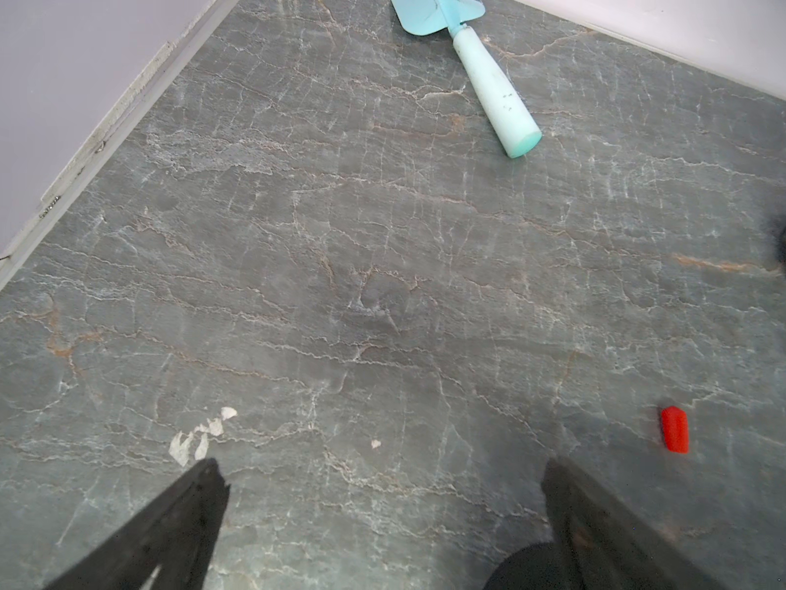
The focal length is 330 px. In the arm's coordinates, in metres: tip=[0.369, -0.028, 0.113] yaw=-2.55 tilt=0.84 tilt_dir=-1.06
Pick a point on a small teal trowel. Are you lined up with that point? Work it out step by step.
Small teal trowel: at (515, 130)
Going straight down, the gripper lands at: (362, 452)
Offset right in the picture ≈ 0.109 m
Offset up in the picture ≈ 0.200 m
Picture right, in the arm's axes = (cos(yaw), sin(yaw)) = (cos(-2.55), sin(-2.55)) = (-0.830, -0.558)
Picture up, in the arm's axes = (-sin(yaw), cos(yaw)) = (0.558, -0.830)
Move = offset right × picture right + offset up × picture up = 0.109 × (-0.830, -0.558) + 0.200 × (0.558, -0.830) = (0.021, -0.227) m
Goal = tip + move = (0.369, -0.028) + (0.021, -0.227) = (0.390, -0.255) m
Length of the move = √(0.021² + (-0.227)²) = 0.228 m
Lined up (within 0.02 m)? 0.228 ≥ 0.02, so no
